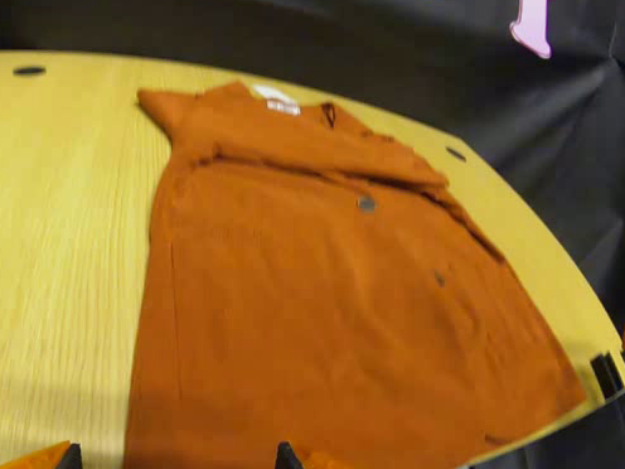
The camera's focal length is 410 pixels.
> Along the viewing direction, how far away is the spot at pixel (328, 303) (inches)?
11.4 inches
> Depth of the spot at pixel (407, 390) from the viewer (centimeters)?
25.5 centimeters
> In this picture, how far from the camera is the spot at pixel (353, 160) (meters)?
0.477 meters
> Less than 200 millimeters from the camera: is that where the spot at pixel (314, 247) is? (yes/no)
no
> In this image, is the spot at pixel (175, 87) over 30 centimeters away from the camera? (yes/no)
yes
